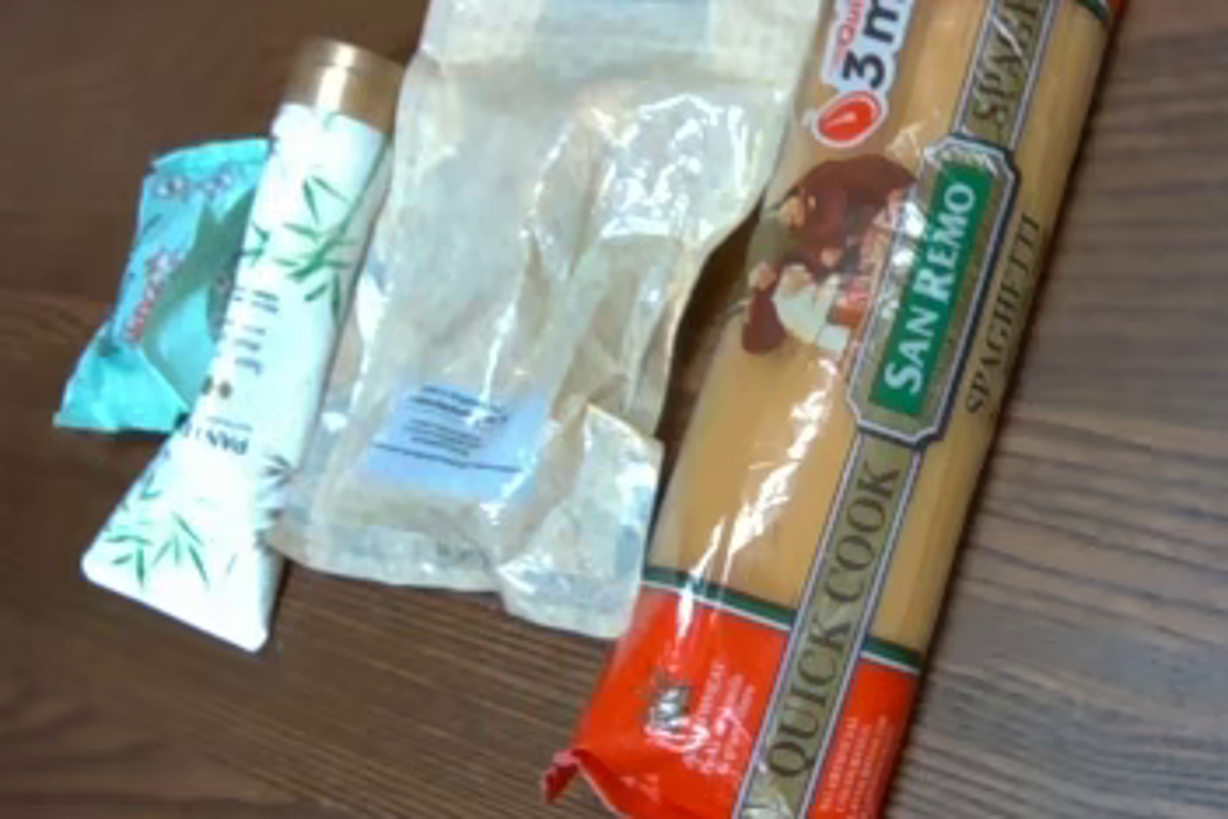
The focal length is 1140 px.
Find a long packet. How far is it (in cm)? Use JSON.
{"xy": [739, 740], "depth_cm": 27.3}
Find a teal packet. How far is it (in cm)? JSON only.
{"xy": [138, 376], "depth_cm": 42.4}
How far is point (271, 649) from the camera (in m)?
0.397
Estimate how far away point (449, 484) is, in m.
0.339
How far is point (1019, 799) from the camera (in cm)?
27.5
